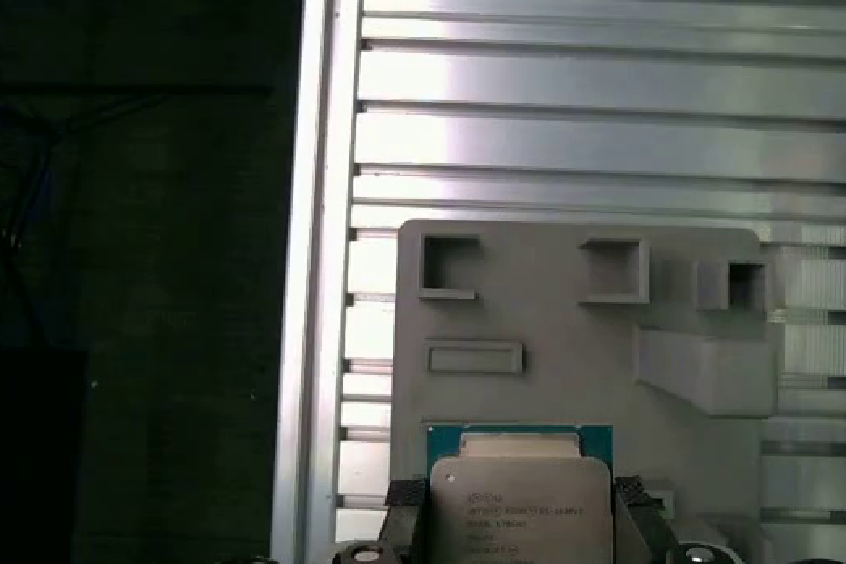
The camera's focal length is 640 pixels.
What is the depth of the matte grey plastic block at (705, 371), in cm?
25.1
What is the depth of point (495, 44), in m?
0.40
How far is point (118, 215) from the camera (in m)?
1.25
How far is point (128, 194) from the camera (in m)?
1.25
